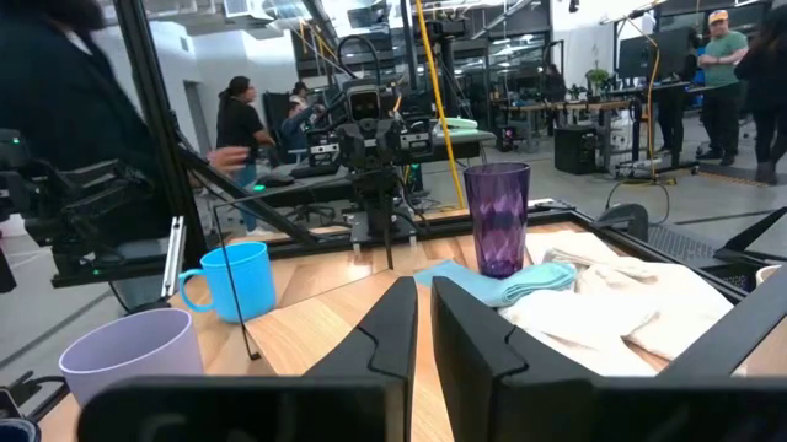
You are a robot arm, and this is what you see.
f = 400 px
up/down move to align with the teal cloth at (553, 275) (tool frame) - down by 15.0 centimeters
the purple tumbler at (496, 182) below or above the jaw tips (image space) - above
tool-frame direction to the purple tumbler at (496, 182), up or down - down
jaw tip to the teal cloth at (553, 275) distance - 36.8 centimeters
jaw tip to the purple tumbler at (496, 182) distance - 44.1 centimeters
